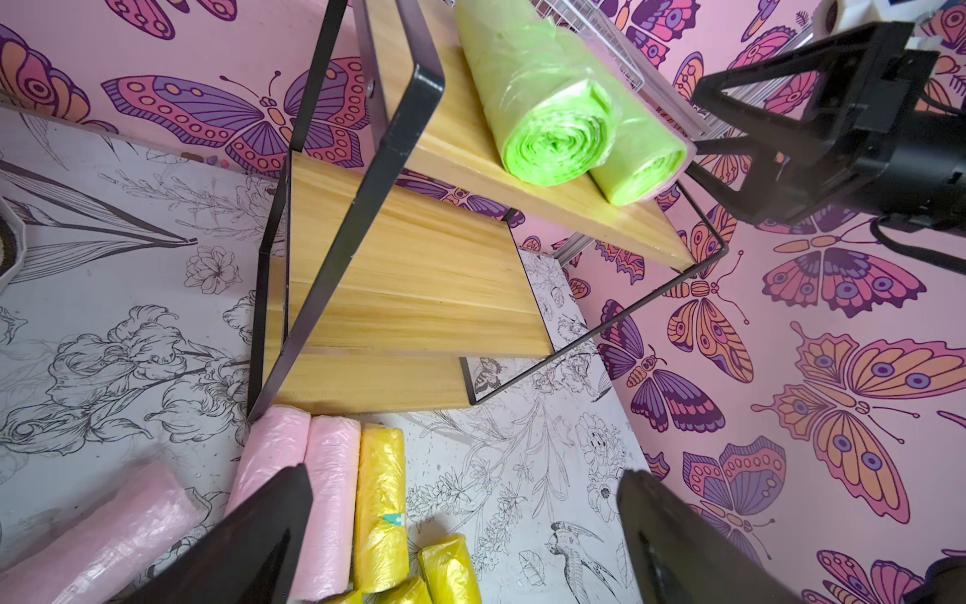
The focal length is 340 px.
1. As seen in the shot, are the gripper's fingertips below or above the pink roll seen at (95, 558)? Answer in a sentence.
In the shot, the gripper's fingertips are above the pink roll seen at (95, 558).
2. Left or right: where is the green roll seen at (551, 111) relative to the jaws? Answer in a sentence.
The green roll seen at (551, 111) is positioned to the gripper's right.
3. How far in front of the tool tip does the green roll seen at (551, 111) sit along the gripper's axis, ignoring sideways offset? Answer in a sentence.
Counting only the direction the gripper points, the green roll seen at (551, 111) is ahead of the jaw tips by 4.1 inches.
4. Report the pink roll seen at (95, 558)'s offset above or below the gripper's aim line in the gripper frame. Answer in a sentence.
The TCP, moving up or down in the tool frame to center on the pink roll seen at (95, 558), needs to go 6.3 inches down.
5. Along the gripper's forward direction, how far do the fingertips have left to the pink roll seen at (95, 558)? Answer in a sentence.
To be level with the pink roll seen at (95, 558), the gripper must still advance 2.6 inches.
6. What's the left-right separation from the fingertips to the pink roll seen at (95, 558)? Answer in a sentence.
The lateral shift required before the jaws line up with the pink roll seen at (95, 558) is 9.8 inches to the left.
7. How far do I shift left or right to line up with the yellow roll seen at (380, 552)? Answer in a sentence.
The lateral shift required before the jaws line up with the yellow roll seen at (380, 552) is 3.2 inches to the left.
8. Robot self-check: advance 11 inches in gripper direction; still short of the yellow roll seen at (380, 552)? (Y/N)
N
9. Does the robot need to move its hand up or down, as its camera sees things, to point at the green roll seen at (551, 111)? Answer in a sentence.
To be aimed dead at the green roll seen at (551, 111), I should move in my camera view up.
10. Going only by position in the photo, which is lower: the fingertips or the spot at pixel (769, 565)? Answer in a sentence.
The spot at pixel (769, 565) is lower in the photo.
